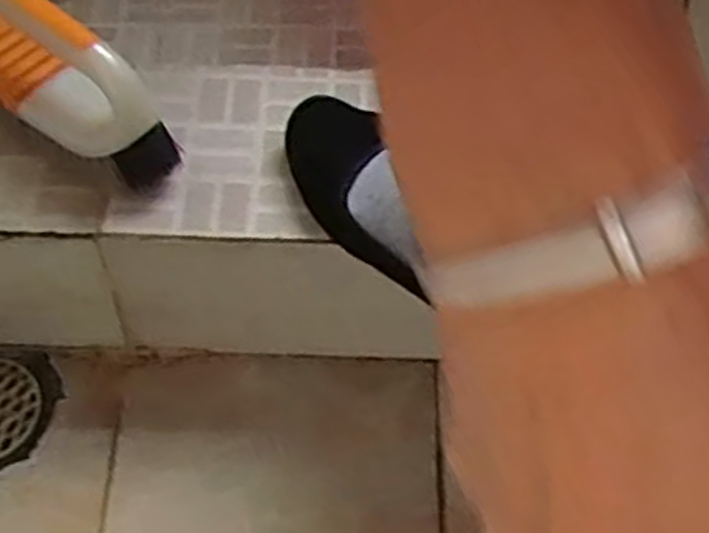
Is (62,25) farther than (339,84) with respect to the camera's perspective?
No

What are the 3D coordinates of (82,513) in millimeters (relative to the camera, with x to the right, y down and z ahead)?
(-196, 178, 679)

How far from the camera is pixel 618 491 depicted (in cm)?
16.1

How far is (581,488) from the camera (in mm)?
165

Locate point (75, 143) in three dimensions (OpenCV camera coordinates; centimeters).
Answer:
(-18.0, -8.0, 60.8)

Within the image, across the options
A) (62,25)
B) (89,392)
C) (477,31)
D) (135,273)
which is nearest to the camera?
(477,31)

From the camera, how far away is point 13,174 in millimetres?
644

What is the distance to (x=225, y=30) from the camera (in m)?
0.780

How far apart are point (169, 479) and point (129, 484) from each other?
0.096ft

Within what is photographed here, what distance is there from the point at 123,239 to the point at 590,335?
504mm

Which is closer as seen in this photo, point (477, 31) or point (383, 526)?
point (477, 31)

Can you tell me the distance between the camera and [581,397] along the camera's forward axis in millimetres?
162

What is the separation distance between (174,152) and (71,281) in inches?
4.73

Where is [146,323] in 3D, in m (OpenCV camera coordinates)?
(-0.157, 0.043, 0.710)

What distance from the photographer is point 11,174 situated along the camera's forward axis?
64.4cm

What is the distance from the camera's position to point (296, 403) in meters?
0.725

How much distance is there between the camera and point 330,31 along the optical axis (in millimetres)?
795

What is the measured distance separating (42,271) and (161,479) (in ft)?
0.575

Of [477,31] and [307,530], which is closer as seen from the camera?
[477,31]

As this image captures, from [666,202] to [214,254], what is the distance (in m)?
0.505

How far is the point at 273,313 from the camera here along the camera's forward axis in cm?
70.1

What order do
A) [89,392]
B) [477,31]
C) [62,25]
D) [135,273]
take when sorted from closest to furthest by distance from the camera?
[477,31]
[62,25]
[135,273]
[89,392]

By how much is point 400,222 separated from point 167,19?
318 millimetres
